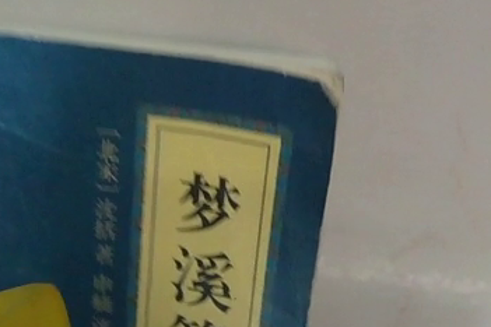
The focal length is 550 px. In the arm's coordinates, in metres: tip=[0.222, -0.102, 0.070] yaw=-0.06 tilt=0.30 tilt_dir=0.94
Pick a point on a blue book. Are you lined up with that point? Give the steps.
Blue book: pixel (2, 192)
Spot straight below the gripper: (291, 222)
Offset right in the image ≈ -0.066 m
Offset up in the image ≈ 0.011 m
Image right, in the arm's axes = (cos(yaw), sin(yaw)) = (cos(-0.06), sin(-0.06)) = (0.998, -0.060)
Image up, in the arm's axes = (-sin(yaw), cos(yaw)) = (0.060, 0.998)
Move = offset right · image right + offset up · image up = -0.066 · (0.998, -0.060) + 0.011 · (0.060, 0.998) = (-0.065, 0.015) m
Target = tip + move = (0.222, -0.102) + (-0.065, 0.015) = (0.157, -0.087) m
Length of the move = √((-0.065)² + 0.015²) = 0.067 m
Lined up (within 0.02 m)? 0.067 ≥ 0.02, so no
